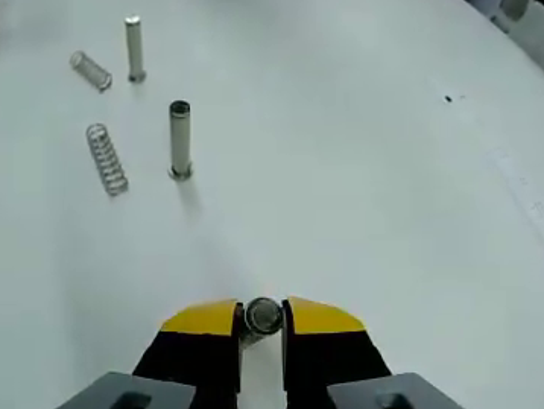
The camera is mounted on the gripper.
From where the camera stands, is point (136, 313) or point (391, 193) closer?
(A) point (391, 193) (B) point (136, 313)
B
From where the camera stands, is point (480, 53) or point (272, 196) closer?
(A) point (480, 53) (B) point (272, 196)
B
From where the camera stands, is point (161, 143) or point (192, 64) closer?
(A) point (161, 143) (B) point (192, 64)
A
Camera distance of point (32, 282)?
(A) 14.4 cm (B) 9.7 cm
A
